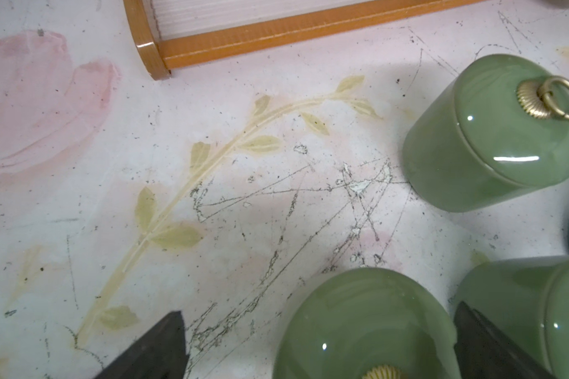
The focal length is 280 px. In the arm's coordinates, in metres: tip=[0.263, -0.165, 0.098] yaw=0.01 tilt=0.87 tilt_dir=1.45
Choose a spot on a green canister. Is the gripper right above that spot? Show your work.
Green canister: pixel (361, 342)
Where the gripper would land: (321, 325)
Gap right in the picture ≈ 0.014 m
Gap up in the picture ≈ -0.004 m
Picture right, in the arm's axes = (cos(yaw), sin(yaw)) = (cos(0.01), sin(0.01)) = (1.000, 0.010)
Picture up, in the arm's axes = (-sin(yaw), cos(yaw)) = (-0.010, 1.000)
Move = gap right × picture right + gap up × picture up = 0.014 × (1.000, 0.010) + (-0.004) × (-0.010, 1.000) = (0.014, -0.004) m
Goal = tip + move = (0.263, -0.165) + (0.014, -0.004) = (0.277, -0.169) m
Distance to move = √(0.014² + (-0.004)²) = 0.015 m
Lined up (within 0.02 m)? 0.015 < 0.02, so yes
